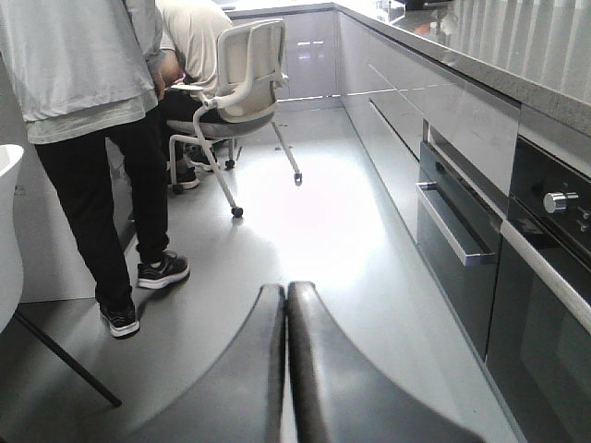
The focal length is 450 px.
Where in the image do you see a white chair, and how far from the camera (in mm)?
[245, 74], 2066 mm

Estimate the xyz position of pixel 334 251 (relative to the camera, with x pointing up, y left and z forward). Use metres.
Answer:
(-0.205, -0.206, 1.879)

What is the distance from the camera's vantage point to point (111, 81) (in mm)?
1209

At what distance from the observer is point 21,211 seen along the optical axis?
1.560 metres

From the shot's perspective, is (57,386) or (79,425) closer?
(79,425)

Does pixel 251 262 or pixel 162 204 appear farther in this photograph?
pixel 251 262

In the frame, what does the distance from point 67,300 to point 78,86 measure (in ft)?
3.035

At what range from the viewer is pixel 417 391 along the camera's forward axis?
1.225 metres

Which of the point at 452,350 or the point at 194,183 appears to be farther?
the point at 194,183

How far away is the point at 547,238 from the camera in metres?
0.773

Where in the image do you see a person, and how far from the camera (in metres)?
(92, 111), 1.214 metres

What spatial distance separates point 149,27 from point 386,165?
4.225 ft

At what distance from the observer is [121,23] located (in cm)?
120.0

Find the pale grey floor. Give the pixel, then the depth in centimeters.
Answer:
(324, 231), 203.1 centimeters

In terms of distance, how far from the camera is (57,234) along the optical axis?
1.616m

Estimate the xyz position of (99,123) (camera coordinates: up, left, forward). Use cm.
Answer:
(21.1, 49.7, 123.3)

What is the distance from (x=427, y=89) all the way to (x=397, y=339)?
75.8 cm

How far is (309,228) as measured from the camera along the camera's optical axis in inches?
81.44

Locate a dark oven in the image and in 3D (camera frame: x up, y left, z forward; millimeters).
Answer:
(546, 305), at (-182, -461, 812)

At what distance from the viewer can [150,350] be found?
4.791 ft

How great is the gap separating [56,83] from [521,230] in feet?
3.612
